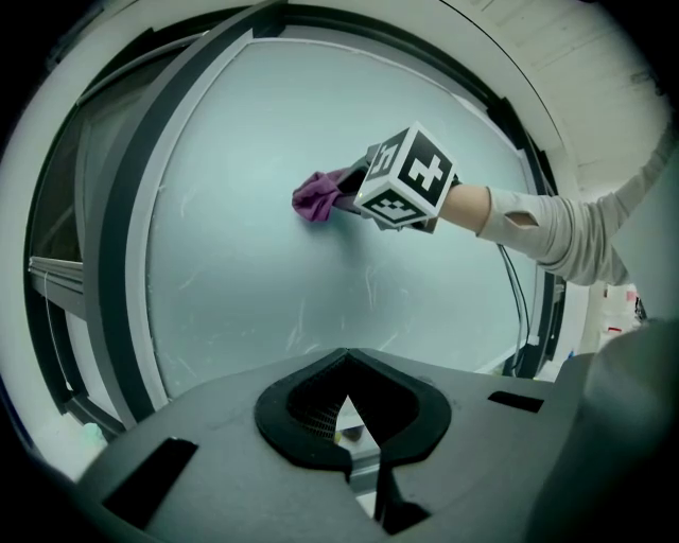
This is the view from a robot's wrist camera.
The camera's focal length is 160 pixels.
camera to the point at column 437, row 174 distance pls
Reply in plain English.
I'd estimate 4.9 inches.
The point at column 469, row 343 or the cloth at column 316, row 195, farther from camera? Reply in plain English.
It's the point at column 469, row 343.
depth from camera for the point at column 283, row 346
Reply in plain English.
I'd say 11.0 inches.
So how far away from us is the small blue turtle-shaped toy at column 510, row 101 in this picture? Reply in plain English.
I can't answer that: there isn't a small blue turtle-shaped toy in the photo.
